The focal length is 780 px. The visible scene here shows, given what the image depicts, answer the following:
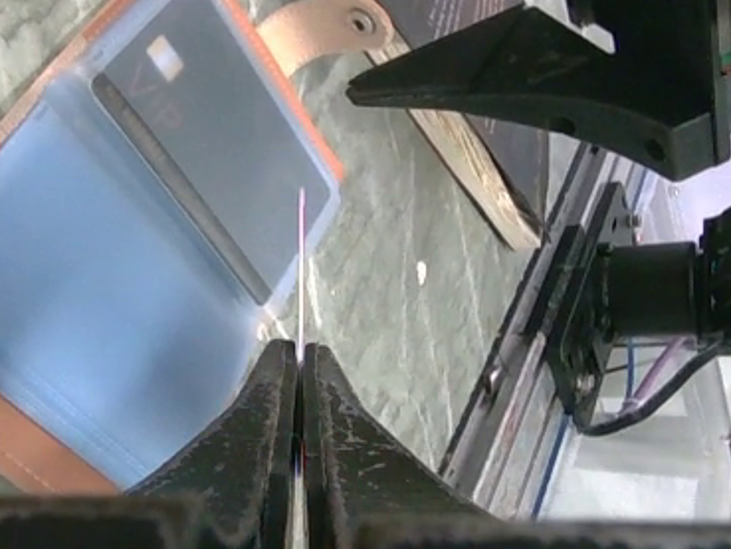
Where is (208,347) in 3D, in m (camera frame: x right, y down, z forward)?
(-0.045, 0.021, 0.221)

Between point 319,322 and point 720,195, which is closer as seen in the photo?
point 319,322

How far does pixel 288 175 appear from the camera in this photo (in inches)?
9.97

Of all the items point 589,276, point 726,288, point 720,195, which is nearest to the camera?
point 726,288

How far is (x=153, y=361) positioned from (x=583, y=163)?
0.44 meters

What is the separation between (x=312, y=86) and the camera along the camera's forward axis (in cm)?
29.1

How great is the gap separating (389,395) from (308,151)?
11.0 centimetres

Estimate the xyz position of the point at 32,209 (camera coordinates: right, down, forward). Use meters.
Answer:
(-0.078, -0.015, 0.177)

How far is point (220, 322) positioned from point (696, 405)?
810mm

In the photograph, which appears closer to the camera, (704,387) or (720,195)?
(720,195)

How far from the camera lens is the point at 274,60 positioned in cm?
26.2

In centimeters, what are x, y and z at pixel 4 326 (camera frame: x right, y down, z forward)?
(-8.1, 1.2, 17.0)

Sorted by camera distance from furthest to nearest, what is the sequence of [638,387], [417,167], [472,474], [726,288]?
1. [638,387]
2. [726,288]
3. [472,474]
4. [417,167]

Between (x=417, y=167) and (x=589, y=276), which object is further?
(x=589, y=276)

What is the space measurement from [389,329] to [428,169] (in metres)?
0.09

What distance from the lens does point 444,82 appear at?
263mm

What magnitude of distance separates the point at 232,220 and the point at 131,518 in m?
0.20

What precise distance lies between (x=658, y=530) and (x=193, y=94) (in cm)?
20.3

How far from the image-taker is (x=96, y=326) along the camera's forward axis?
0.19m

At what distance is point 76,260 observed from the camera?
0.19 meters

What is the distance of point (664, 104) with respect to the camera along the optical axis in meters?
0.22

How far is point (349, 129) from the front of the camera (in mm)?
309

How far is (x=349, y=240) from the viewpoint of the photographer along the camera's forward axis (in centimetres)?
30.3
